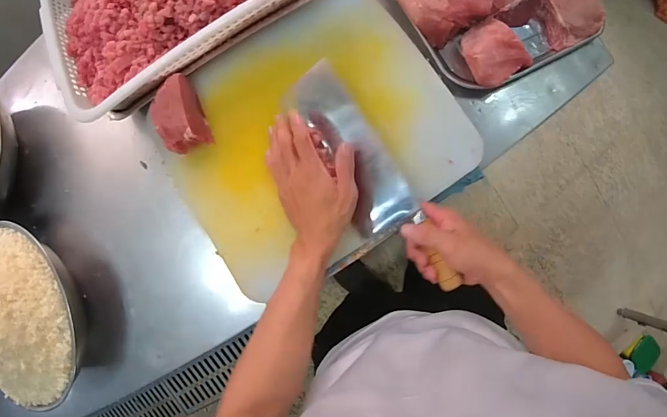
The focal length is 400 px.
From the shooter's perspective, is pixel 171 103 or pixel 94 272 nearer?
pixel 171 103

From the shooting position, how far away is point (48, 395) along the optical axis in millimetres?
458

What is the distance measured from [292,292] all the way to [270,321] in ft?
0.138

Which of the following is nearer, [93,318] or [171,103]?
[171,103]

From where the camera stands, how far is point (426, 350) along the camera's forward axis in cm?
39.5

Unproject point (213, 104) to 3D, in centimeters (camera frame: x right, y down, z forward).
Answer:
(-17.5, -14.9, 54.2)

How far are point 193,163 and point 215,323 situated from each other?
243 millimetres

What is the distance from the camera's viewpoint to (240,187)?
52.7 centimetres

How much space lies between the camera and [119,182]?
57.9cm

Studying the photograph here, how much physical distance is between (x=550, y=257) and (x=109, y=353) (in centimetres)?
147.5

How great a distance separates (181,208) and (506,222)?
120.6 cm

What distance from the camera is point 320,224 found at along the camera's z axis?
0.469 m

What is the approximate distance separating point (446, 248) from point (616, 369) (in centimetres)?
26.9

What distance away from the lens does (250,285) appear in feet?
1.721

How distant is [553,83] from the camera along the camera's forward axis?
0.536 metres

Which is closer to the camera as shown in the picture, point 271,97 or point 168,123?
point 168,123

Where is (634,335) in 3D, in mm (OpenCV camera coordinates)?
(1170, 516, 1151)

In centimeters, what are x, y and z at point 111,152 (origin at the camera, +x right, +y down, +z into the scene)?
(-36.9, -8.9, 57.9)

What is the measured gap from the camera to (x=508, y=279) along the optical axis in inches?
16.56

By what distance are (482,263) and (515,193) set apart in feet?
3.703

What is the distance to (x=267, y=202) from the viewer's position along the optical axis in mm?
525
